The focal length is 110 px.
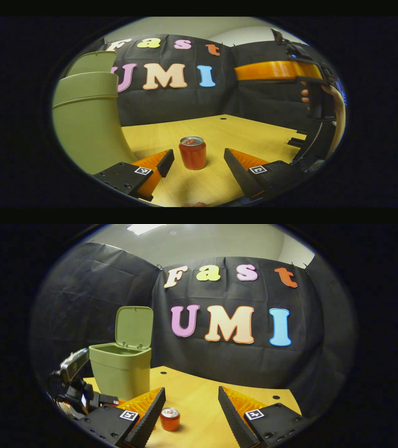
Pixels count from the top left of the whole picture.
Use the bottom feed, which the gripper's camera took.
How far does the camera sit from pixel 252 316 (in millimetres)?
681

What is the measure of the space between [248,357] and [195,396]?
0.441 metres

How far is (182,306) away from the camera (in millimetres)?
930

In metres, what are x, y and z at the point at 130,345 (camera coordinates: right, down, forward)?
(-0.278, 0.035, 0.389)

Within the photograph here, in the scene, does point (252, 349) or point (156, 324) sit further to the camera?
point (156, 324)

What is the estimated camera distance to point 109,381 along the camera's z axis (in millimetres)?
221

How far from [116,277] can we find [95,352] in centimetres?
87.4

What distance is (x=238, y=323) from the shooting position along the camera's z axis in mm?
723

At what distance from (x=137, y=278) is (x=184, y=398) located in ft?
3.967

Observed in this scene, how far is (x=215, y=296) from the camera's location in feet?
2.640

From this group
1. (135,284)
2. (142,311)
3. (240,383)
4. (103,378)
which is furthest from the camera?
(135,284)

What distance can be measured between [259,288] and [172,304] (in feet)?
2.465

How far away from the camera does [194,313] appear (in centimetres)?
87.5

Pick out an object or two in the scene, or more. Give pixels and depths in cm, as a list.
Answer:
- can (170, 419): 22.5 cm

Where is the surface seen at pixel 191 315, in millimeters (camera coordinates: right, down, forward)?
(-54, -186, 884)

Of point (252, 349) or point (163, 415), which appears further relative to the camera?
point (252, 349)

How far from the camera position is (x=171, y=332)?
97.2cm

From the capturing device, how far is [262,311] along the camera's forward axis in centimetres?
65.1
